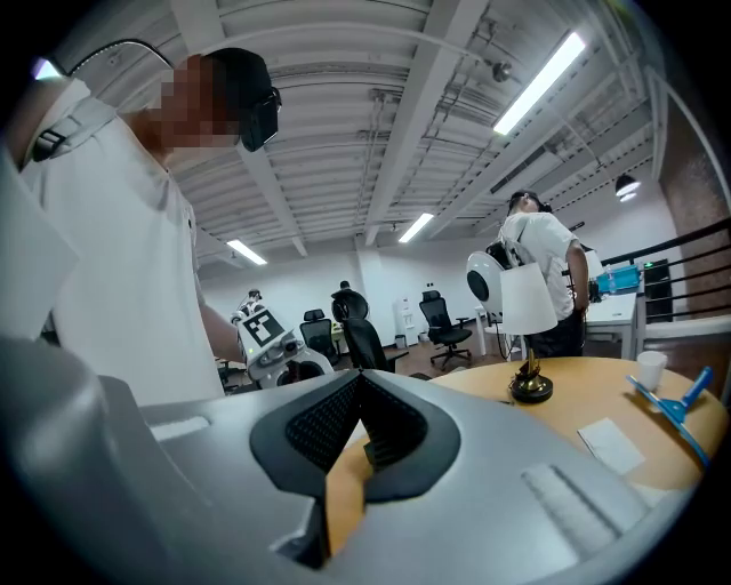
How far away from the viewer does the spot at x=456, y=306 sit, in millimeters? 4291 mm
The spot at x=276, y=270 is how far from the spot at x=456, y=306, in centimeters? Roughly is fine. 466 cm
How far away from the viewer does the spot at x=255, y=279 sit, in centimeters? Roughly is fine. 373 cm
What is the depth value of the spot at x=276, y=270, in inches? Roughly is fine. 152 in
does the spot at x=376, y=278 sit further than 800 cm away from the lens no
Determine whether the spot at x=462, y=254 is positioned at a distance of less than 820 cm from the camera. yes
